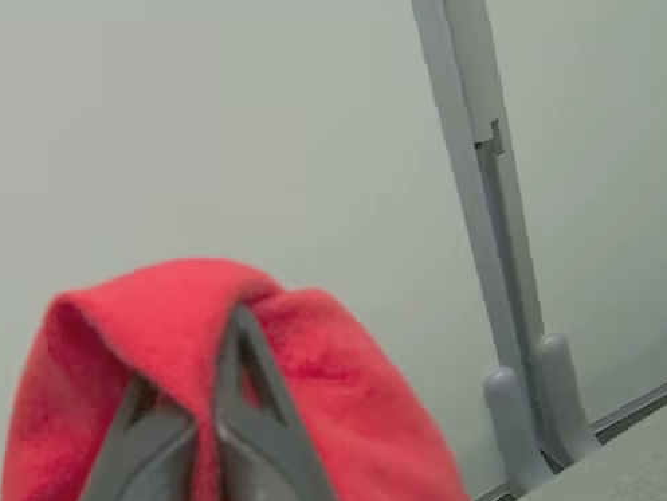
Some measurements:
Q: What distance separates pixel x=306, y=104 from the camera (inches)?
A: 21.2 inches
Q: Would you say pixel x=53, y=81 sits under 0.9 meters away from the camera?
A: yep
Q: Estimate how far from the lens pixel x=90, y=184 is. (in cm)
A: 48.5 centimeters
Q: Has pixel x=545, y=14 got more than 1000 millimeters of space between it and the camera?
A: nope
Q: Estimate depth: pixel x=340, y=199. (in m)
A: 0.569 meters
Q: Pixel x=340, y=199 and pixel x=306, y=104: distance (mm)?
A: 85 millimeters
